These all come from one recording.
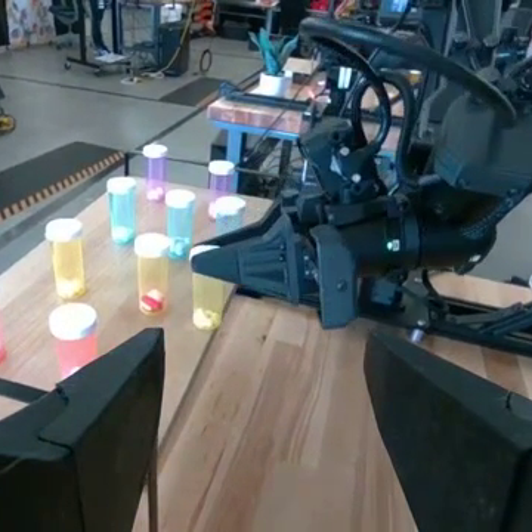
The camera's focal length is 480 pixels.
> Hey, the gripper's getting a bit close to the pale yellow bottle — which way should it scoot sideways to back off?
right
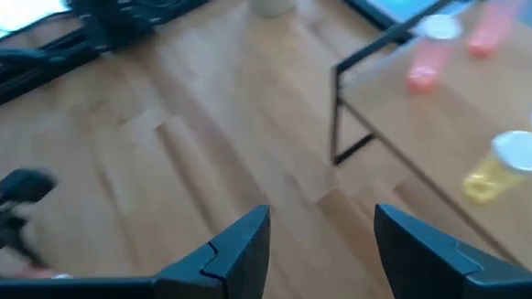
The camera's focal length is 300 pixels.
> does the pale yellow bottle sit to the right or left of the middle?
right
